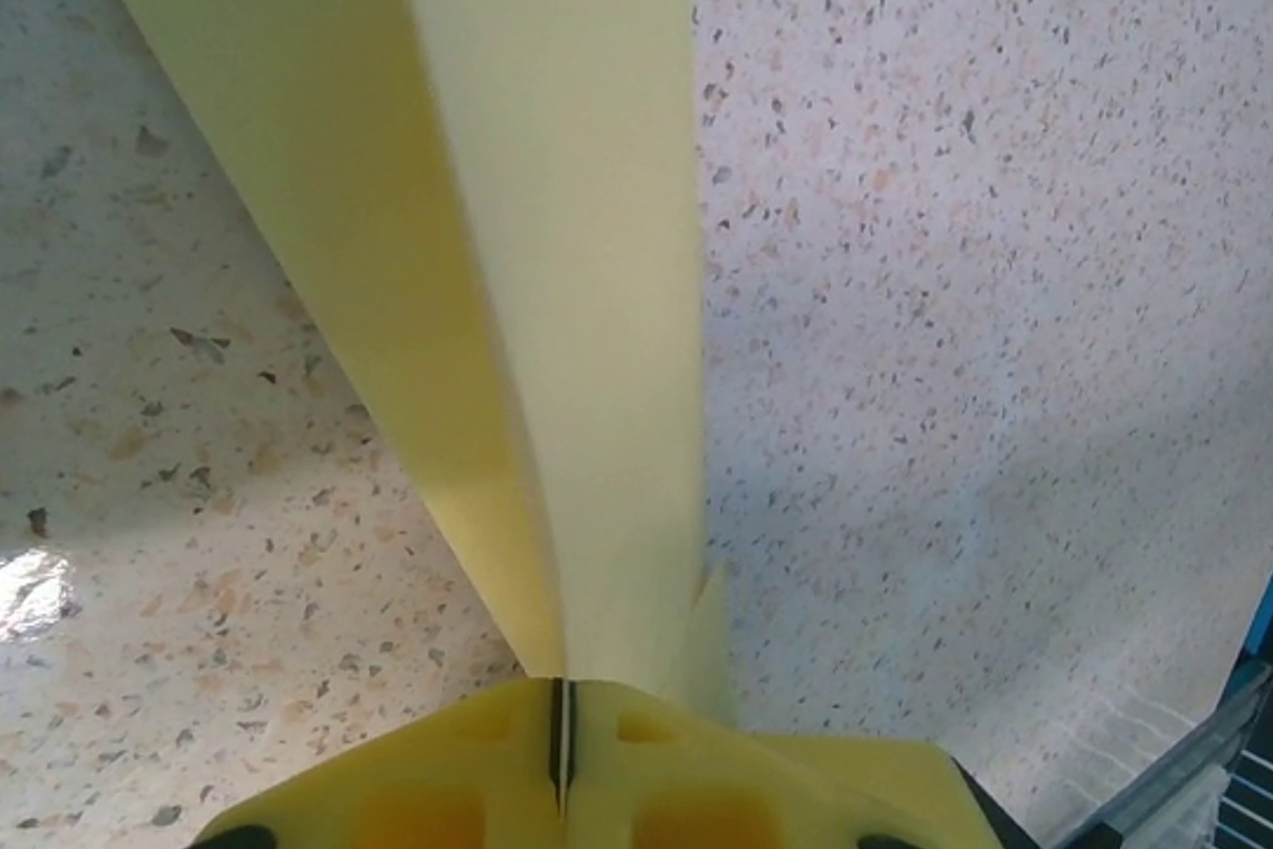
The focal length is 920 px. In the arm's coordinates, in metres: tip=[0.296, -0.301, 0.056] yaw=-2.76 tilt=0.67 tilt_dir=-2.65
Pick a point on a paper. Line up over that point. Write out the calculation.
Paper: at (420, 38)
Going straight down, the gripper lands at: (363, 538)
Error right in the image: about 0.010 m
Error up in the image: about 0.064 m
Image right, in the arm's axes = (cos(yaw), sin(yaw)) = (cos(-2.76), sin(-2.76)) = (-0.928, -0.372)
Image up, in the arm's axes = (-sin(yaw), cos(yaw)) = (0.372, -0.928)
Move = error right * image right + error up * image up = 0.010 * (-0.928, -0.372) + 0.064 * (0.372, -0.928) = (0.015, -0.063) m
New position = tip + move = (0.296, -0.301) + (0.015, -0.063) = (0.311, -0.364) m
Distance to move = sqrt(0.015^2 + (-0.063)^2) = 0.065 m
Lined up before the move (within 0.02 m)? 0.065 >= 0.02, so no
